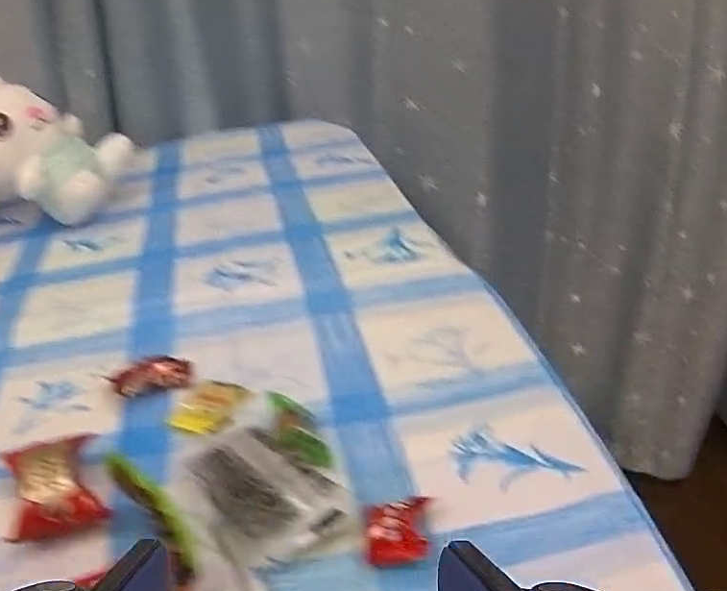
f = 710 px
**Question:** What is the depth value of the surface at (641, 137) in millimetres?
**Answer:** about 1055 millimetres

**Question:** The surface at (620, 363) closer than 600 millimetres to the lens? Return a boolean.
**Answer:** false

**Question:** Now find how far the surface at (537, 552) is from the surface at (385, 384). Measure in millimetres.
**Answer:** about 141 millimetres

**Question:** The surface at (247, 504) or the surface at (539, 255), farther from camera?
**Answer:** the surface at (539, 255)

